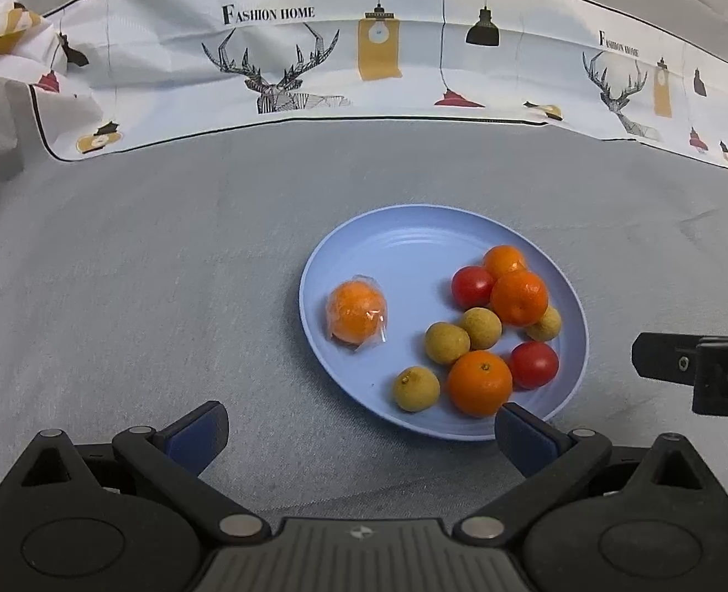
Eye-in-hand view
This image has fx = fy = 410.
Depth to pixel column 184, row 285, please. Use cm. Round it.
Somewhere near 29 cm.
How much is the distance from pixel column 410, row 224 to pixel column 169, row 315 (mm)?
Best guess: 199 mm.
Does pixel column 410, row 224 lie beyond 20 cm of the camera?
yep
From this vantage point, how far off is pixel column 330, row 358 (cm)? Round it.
25 cm or so.
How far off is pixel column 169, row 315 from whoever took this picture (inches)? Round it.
Close to 11 in.
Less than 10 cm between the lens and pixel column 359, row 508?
nope
